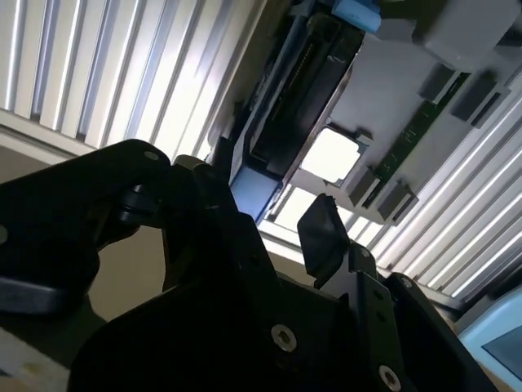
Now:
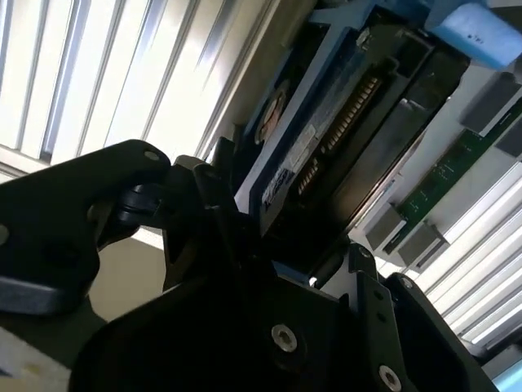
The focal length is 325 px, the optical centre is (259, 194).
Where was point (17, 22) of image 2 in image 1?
[59, 29]
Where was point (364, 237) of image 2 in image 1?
[348, 197]
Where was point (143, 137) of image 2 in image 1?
[159, 121]
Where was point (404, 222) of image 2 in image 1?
[378, 180]
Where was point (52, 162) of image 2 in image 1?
[86, 143]
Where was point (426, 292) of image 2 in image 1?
[407, 248]
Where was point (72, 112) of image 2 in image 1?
[102, 99]
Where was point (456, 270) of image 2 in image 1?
[432, 227]
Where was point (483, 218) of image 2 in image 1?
[450, 178]
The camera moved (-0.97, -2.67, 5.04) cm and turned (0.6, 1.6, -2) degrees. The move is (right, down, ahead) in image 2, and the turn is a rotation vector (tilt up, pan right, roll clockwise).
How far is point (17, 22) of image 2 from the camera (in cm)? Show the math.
In image 1: (59, 29)
Lens distortion: small
With the camera's turn undone = (59, 29) rotated by (-0.6, -1.6, 2) degrees = (53, 23)
Parallax in x = 53 - 17 = 36 px
Pixels from centre = 53 - 259 = -206 px
Depth = (focal length * move right - pixels from centre * move ahead) / parallax = (325 * (-0.97) - (-206) * 5.04) / 36 = (-315.25 - (-1038.24)) / 36 = 722.99 / 36 = 20.1 cm
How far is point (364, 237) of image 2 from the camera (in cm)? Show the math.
In image 1: (348, 197)
Lens distortion: small
With the camera's turn undone = (348, 197) rotated by (-0.6, -1.6, 2) degrees = (338, 203)
Parallax in y = 203 - 237 = -34 px
Pixels from centre = 203 - 194 = 9 px
Depth = (focal length * move down - pixels from centre * move ahead) / parallax = (325 * (-2.67) - 9 * 5.04) / (-34) = (-867.75 - 45.36) / (-34) = -913.11 / (-34) = 26.9 cm
